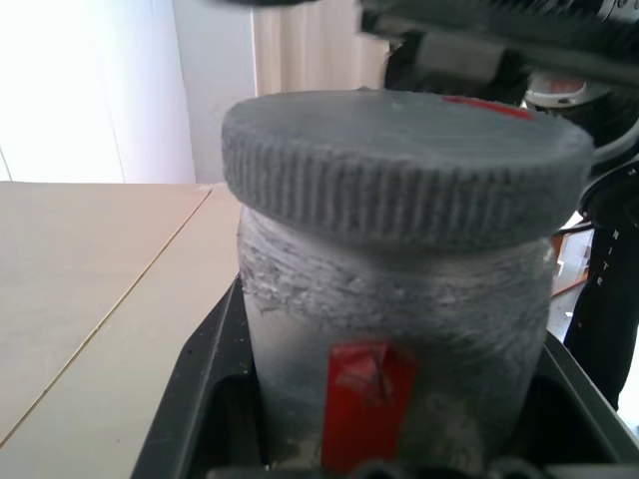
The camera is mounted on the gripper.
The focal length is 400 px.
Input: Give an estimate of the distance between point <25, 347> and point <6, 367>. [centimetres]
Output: Roughly 2.2cm in a straight line.
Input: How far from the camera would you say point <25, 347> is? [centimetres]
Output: It's about 31.3cm away.
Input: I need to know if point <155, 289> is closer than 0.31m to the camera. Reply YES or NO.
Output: NO
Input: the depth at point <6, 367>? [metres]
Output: Close to 0.293m.
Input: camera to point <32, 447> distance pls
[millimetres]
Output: 235mm.
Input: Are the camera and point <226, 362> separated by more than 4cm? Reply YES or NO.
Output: YES
